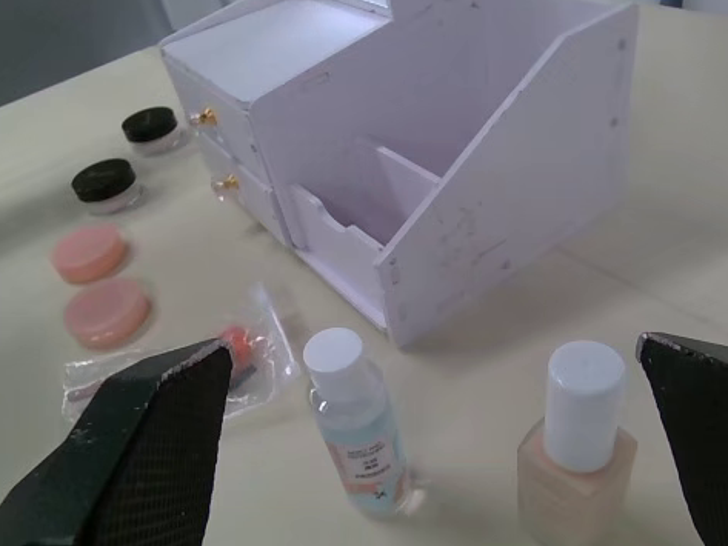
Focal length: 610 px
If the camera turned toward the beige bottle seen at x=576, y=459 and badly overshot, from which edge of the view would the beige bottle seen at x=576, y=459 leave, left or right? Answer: left
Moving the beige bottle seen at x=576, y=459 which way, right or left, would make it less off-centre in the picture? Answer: left
